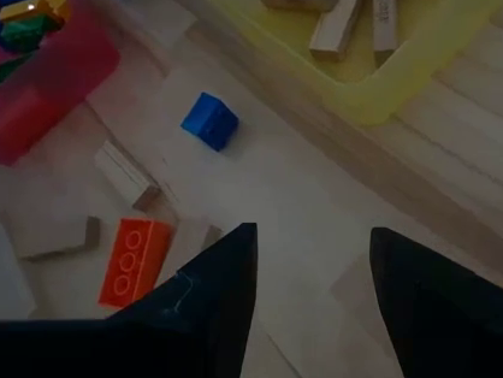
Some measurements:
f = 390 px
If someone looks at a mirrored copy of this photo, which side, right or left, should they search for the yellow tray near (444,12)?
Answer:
Left.
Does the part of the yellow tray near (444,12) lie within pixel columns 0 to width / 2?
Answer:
No.
